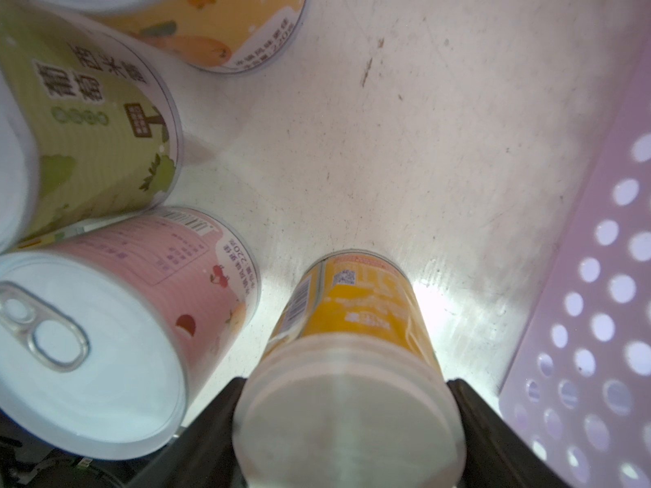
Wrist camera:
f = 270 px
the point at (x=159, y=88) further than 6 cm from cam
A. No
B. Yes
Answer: B. Yes
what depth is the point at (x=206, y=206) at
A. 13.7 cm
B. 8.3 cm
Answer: A. 13.7 cm
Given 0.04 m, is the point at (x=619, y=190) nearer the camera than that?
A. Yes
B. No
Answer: B. No
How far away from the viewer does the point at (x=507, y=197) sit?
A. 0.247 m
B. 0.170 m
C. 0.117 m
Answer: C. 0.117 m
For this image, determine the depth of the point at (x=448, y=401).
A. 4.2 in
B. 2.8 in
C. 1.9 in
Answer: B. 2.8 in
